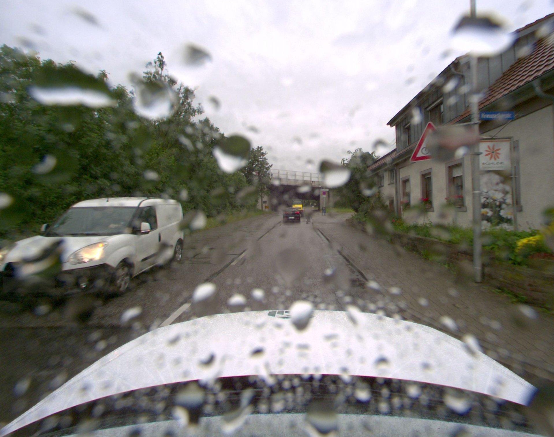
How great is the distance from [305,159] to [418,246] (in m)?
38.0

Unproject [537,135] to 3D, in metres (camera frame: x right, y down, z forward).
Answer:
(6.20, -1.96, 6.36)

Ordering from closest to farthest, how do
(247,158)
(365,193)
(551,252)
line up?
(551,252), (365,193), (247,158)

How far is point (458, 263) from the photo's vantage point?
5.89 meters

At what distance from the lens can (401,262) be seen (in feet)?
22.5

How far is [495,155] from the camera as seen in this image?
6594 millimetres

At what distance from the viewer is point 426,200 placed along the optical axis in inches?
471

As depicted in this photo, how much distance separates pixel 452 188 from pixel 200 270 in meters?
9.50

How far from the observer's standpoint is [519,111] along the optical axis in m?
5.65

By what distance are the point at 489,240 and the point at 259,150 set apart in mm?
57521

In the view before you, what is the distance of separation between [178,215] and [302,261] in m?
3.68

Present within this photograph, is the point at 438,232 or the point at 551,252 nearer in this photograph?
the point at 551,252

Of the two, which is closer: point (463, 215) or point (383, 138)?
point (383, 138)

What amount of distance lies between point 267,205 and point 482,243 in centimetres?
6275

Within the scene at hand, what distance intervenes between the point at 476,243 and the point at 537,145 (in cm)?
296

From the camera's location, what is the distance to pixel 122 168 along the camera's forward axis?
35.3ft

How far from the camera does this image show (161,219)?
6.74m

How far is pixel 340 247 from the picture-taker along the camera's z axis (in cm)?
965

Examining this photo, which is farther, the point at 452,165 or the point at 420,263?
the point at 452,165

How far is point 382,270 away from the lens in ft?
20.3

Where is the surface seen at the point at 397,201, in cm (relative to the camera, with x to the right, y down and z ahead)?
(688, -96, 1572)

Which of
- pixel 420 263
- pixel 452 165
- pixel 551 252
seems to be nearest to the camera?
pixel 551 252

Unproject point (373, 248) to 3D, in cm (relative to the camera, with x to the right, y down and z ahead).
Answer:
(314, 95, 901)
